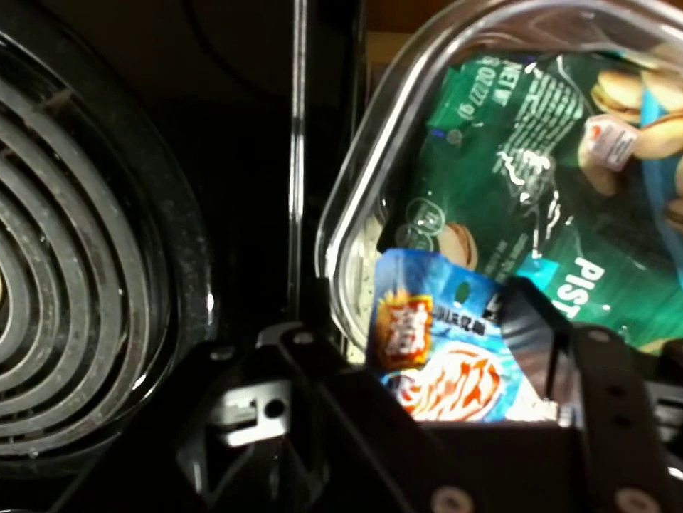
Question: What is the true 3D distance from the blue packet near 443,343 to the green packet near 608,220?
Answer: 6.5 cm

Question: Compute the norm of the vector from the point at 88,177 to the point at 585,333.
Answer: 15.8 cm

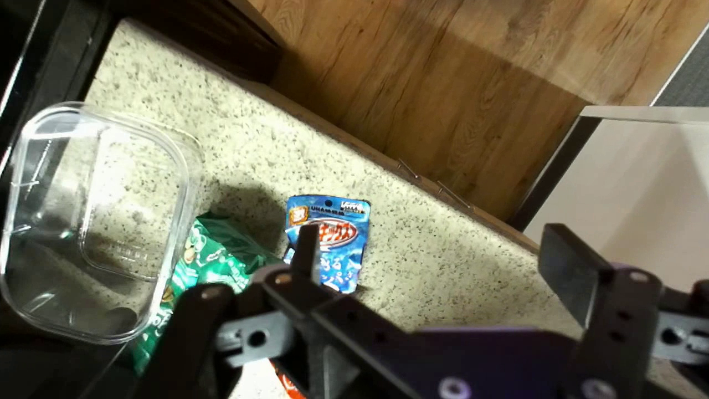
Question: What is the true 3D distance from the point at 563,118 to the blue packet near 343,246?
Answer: 113.6 cm

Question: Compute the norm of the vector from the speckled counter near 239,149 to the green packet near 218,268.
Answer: 11.8 cm

